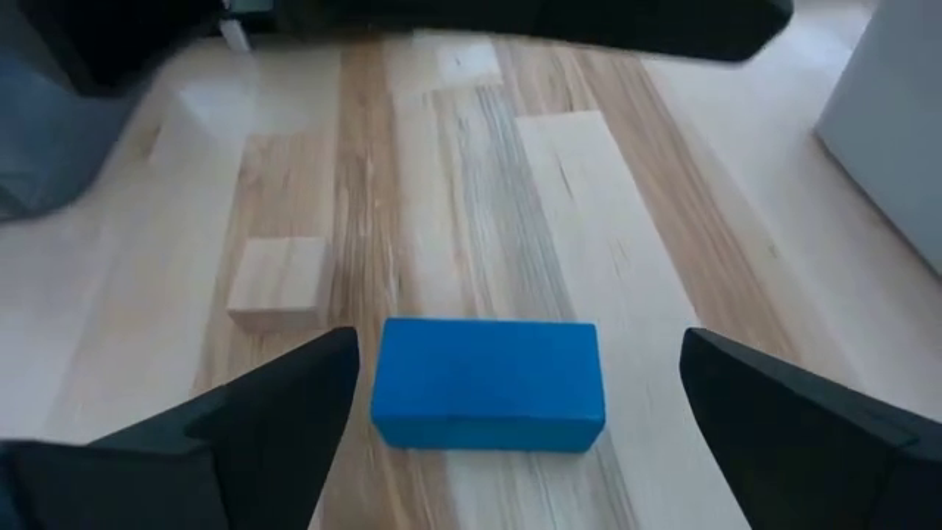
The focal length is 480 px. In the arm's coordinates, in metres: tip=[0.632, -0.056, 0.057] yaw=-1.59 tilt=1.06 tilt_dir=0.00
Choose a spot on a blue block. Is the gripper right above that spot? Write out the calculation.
Blue block: at (489, 384)
Spot straight below the gripper: (520, 385)
Gap right in the image ≈ -0.008 m
Gap up in the image ≈ 0.000 m
Image right, in the arm's axes = (cos(yaw), sin(yaw)) = (cos(-1.59), sin(-1.59)) = (-0.019, -1.000)
Image up, in the arm's axes = (-sin(yaw), cos(yaw)) = (1.000, -0.019)
Move = gap right × image right + gap up × image up = -0.008 × (-0.019, -1.000) + 0.000 × (1.000, -0.019) = (0.000, 0.008) m
Target = tip + move = (0.632, -0.056) + (0.000, 0.008) = (0.632, -0.048) m
Distance to move = √(0.000² + 0.008²) = 0.008 m
Lined up (within 0.02 m)? 0.008 < 0.02, so yes
